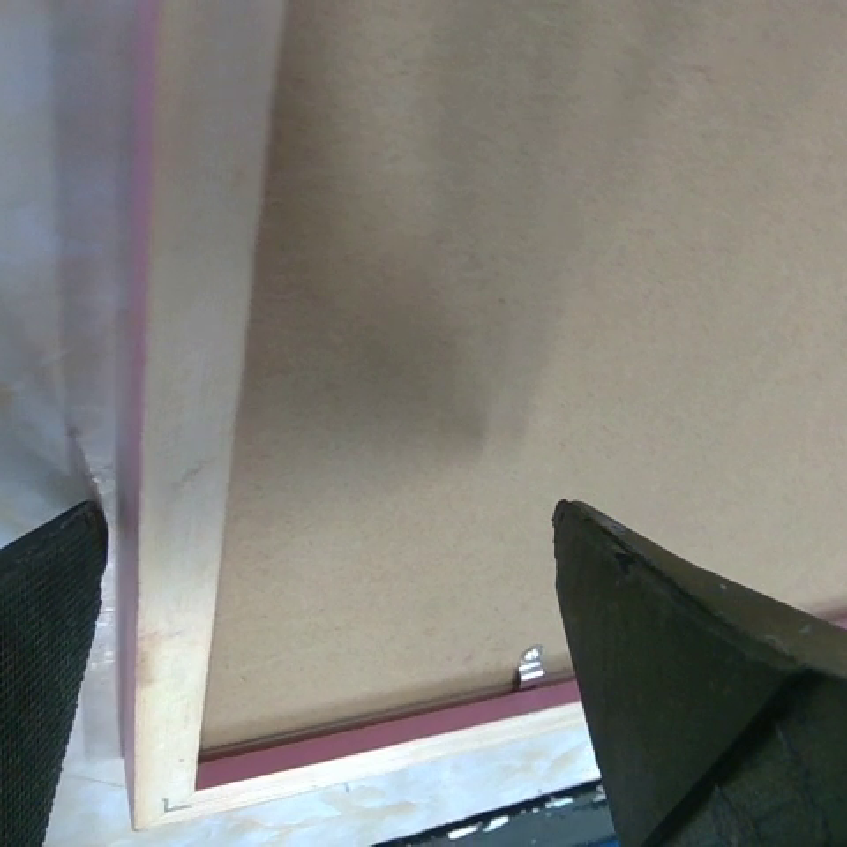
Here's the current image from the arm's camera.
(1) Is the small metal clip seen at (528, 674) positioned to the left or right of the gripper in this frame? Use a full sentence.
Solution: Horizontally, the small metal clip seen at (528, 674) is offset from the gripper to the right.
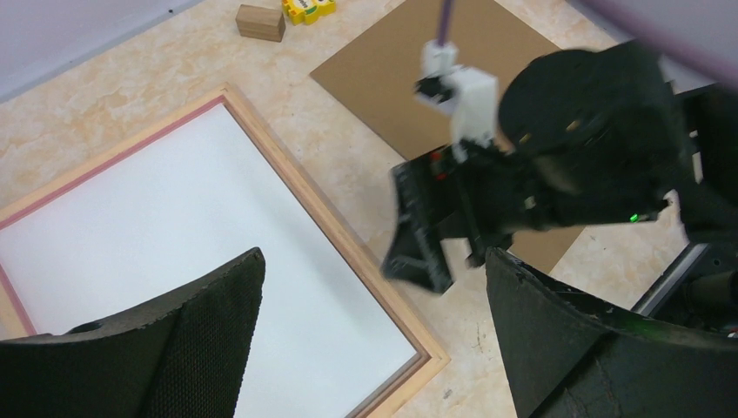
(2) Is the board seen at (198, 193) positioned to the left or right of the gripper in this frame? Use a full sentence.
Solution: Horizontally, the board seen at (198, 193) is offset from the gripper to the left.
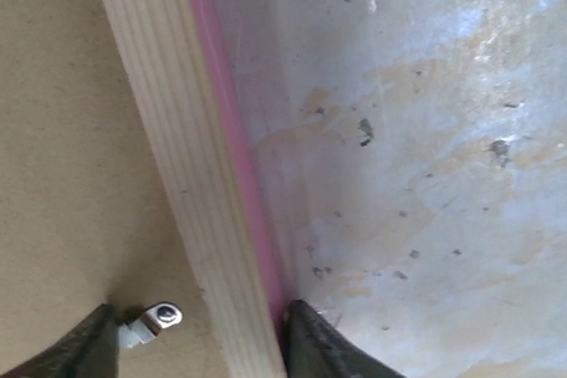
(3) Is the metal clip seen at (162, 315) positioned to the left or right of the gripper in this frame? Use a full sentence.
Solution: Horizontally, the metal clip seen at (162, 315) is offset from the gripper to the left.
